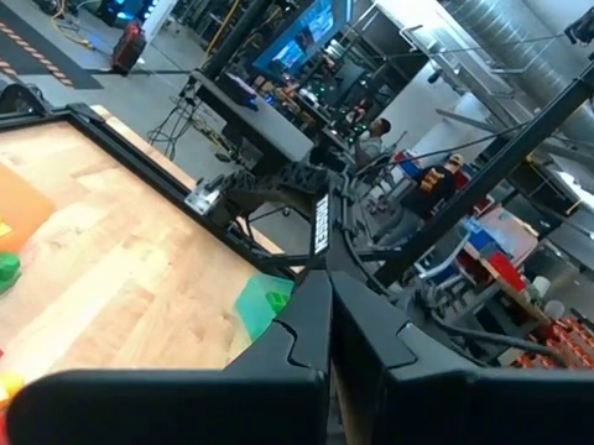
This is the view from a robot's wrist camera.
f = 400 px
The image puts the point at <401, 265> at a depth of 84cm.
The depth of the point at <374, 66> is 483cm.
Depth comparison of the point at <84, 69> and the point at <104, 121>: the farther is the point at <84, 69>.
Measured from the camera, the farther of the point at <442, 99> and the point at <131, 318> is the point at <442, 99>.
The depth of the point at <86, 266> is 52cm.
